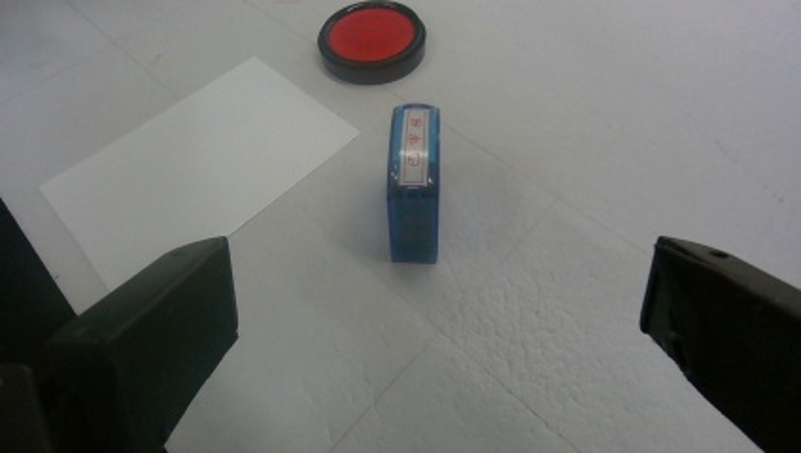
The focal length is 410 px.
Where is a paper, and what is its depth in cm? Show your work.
Position in the image: (169, 191)
Edges: (79, 244), (315, 101)
Size in pixels = sqrt((315 - 79)^2 + (244 - 101)^2) = 276 px
Physical size: about 14.7 cm
Depth = focal length * physical size / size in pixels = 410 * 14.7 / 276 = 21.8 cm
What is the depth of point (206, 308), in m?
0.08
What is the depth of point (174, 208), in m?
0.22
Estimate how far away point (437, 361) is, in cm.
17.1
